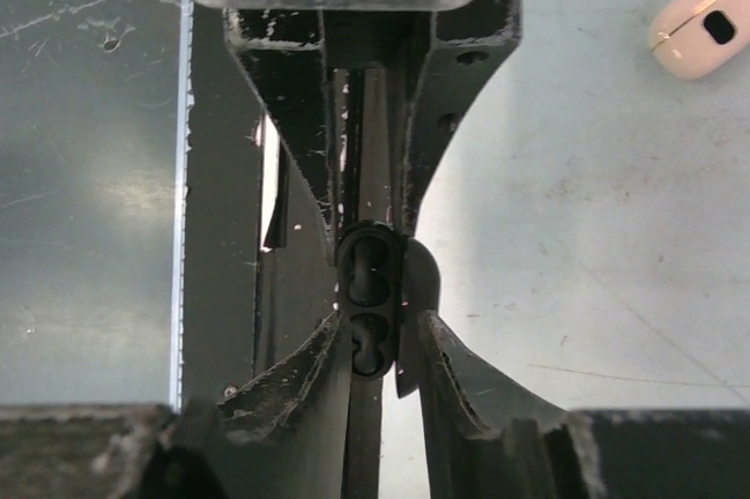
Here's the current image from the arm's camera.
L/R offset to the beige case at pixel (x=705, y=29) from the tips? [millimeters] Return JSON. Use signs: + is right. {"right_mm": 176}
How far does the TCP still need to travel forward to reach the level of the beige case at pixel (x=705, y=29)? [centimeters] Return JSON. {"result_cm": 18.6}
